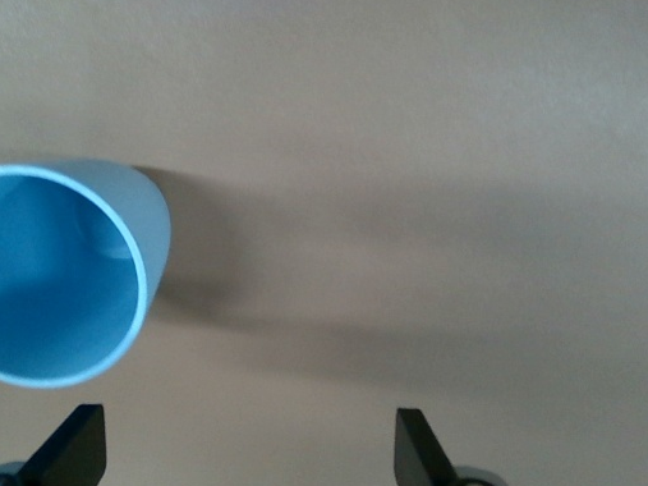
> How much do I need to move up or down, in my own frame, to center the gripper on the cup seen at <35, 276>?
up 3.4 centimetres
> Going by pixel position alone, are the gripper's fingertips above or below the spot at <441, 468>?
above
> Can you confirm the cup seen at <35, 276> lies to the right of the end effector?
no
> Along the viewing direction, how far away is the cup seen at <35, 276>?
22.9 centimetres
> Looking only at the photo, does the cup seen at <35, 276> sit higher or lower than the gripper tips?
higher
